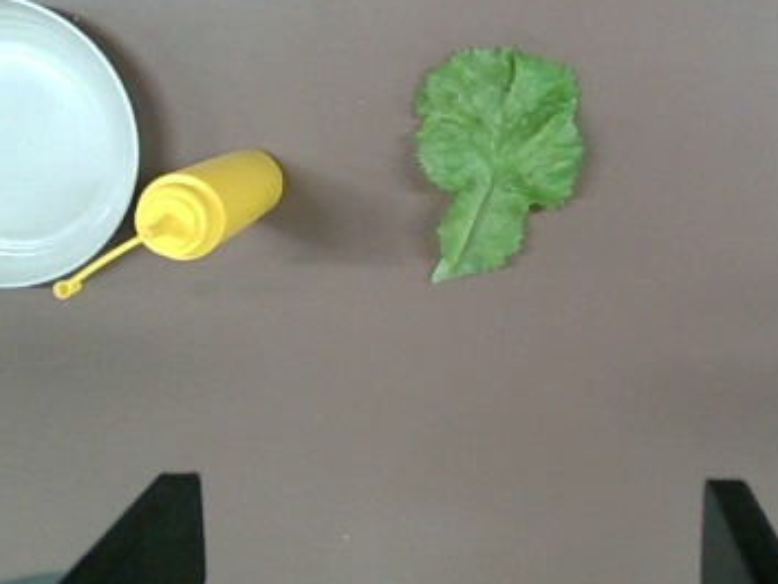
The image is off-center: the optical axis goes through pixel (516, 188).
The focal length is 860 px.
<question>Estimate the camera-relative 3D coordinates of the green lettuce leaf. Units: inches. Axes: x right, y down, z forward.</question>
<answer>(-0.5, -1.3, 22.5)</answer>
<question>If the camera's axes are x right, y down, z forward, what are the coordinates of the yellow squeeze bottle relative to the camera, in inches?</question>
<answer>(-6.6, 0.4, 17.6)</answer>
